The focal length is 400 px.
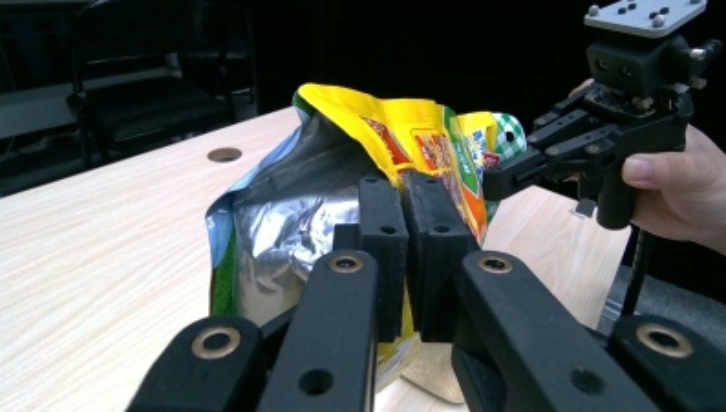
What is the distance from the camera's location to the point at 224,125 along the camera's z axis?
52.26 inches

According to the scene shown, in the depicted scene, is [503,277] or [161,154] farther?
[161,154]

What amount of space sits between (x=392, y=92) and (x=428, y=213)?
1336 mm

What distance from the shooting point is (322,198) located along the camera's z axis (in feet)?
0.445

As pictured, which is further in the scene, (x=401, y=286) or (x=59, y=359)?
(x=59, y=359)

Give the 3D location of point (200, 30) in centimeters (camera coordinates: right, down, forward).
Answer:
(-50.3, -54.3, 123.0)

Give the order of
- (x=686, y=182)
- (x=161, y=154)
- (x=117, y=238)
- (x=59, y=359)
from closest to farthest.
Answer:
(x=686, y=182), (x=59, y=359), (x=117, y=238), (x=161, y=154)

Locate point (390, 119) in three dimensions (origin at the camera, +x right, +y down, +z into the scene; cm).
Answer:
(1.1, -3.5, 16.3)

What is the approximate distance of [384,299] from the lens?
0.085 m

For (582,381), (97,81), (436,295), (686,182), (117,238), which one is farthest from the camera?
(97,81)

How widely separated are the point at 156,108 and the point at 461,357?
138.8 cm

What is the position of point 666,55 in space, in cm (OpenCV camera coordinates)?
(18.0, -8.9, 23.0)

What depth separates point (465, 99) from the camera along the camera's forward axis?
121.6cm

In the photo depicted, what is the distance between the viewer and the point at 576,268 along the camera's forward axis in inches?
16.61

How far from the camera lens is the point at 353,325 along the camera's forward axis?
60mm

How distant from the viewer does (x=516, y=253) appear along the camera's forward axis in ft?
1.436

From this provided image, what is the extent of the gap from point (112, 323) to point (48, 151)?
1920 mm

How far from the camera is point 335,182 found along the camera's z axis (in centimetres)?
14.1

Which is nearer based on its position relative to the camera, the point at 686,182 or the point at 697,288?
the point at 686,182

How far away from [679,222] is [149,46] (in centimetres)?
128.6

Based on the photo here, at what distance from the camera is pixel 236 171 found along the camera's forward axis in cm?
55.6

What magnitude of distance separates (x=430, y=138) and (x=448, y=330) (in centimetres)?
10.1

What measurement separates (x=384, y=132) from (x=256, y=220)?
0.188 ft
